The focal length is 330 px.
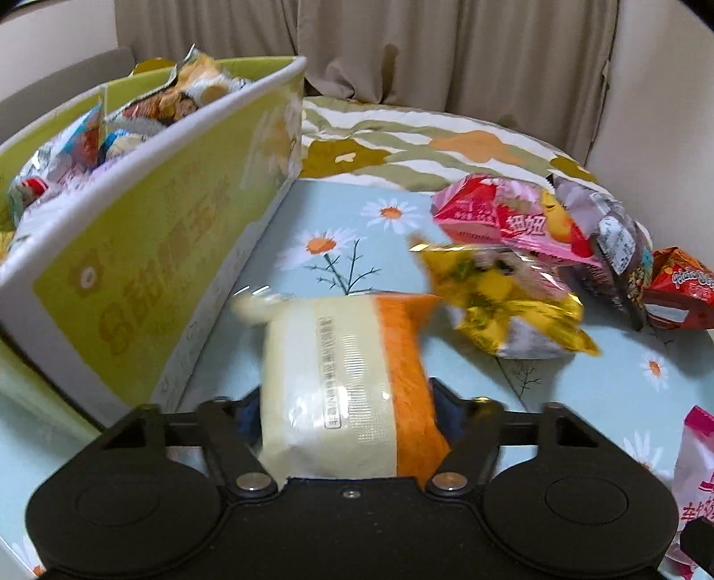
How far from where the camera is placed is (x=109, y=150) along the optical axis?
201 millimetres

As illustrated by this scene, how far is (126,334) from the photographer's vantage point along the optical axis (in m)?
0.101

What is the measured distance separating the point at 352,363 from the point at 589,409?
0.160m

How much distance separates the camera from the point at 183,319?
0.147m

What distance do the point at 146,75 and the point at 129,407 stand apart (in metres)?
0.341

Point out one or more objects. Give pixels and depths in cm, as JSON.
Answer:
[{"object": "green-and-white carton", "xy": [134, 268], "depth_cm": 9.9}, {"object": "cream-and-orange snack packet", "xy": [344, 370], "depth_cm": 12.4}, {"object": "light-blue daisy sheet", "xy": [357, 214], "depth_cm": 27.1}]

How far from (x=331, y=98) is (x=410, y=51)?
357 millimetres

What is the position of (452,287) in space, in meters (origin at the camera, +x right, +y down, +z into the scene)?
(0.054, -0.012, 0.173)

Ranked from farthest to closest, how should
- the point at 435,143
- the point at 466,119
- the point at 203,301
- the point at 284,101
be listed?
the point at 466,119, the point at 435,143, the point at 284,101, the point at 203,301

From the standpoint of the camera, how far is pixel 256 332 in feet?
0.632

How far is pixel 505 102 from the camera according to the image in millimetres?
1037

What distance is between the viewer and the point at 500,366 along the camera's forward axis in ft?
0.605

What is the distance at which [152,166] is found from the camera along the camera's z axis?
9.1 cm

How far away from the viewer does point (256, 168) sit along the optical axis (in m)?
0.194

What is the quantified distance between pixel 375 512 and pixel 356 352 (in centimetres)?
7.9

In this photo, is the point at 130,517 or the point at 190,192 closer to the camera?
the point at 130,517

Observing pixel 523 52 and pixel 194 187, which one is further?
pixel 523 52

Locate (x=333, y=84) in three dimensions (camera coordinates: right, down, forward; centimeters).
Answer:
(-6.6, -83.4, 102.5)
